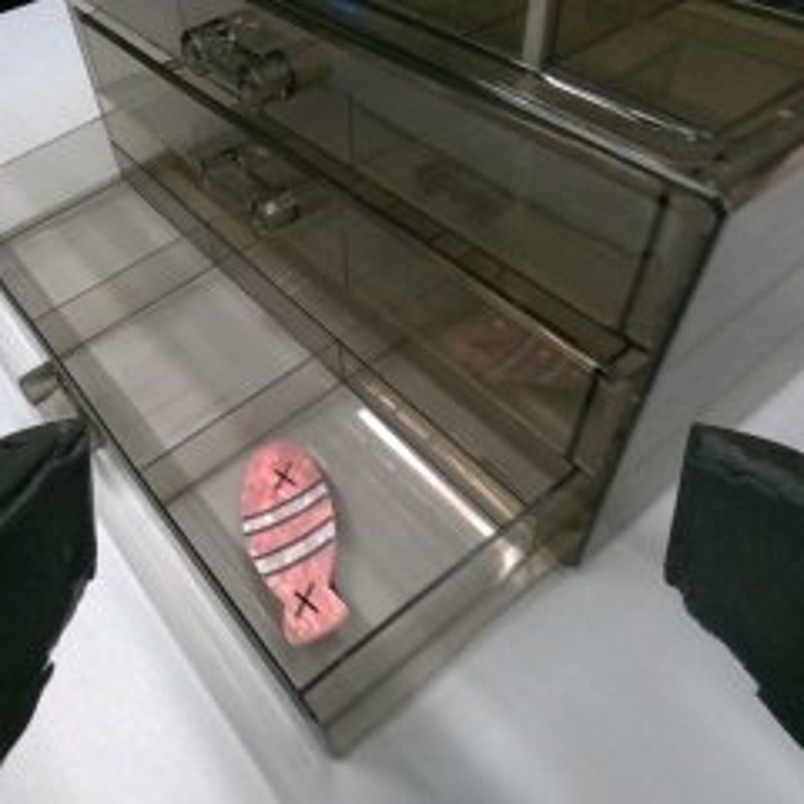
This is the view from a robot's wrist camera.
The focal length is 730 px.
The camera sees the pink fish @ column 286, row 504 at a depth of 0.189 m.
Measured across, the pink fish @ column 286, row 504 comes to 0.022 m.
